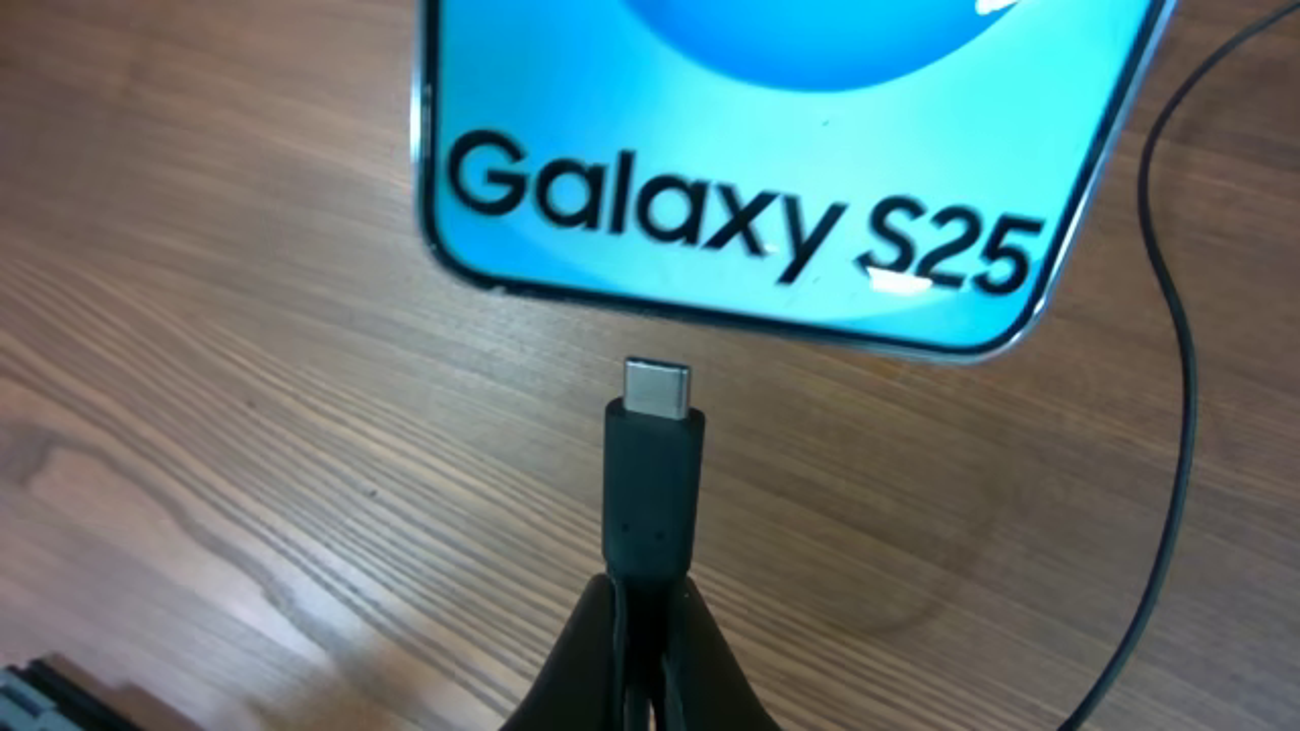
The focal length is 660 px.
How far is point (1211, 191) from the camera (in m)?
0.315
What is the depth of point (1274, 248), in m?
0.306
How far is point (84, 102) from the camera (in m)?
0.491
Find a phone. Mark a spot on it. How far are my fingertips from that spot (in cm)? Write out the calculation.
Where the fingertips would meet: at (642, 605), depth ≈ 9.5 cm
Phone: at (778, 165), depth ≈ 6.7 cm
Ahead = object depth - fingertip depth = 6.7 - 9.5 = -2.8 cm
Right of the fingertips ≈ 1.4 cm
Down from the fingertips ≈ -5.5 cm
Distance = √(ahead² + right² + down²) = √((-2.8)² + 1.4² + (-5.5)²) = 6.3 cm
